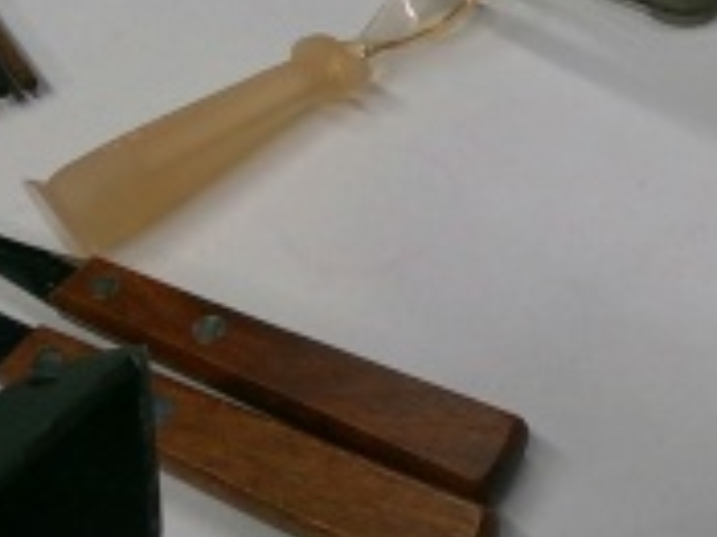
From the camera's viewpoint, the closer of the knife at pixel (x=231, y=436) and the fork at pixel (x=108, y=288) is the knife.
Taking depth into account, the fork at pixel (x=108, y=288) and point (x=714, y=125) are 13.2 cm apart.
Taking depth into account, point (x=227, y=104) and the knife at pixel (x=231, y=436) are 9.3 cm apart.
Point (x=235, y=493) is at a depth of 14.2 cm.
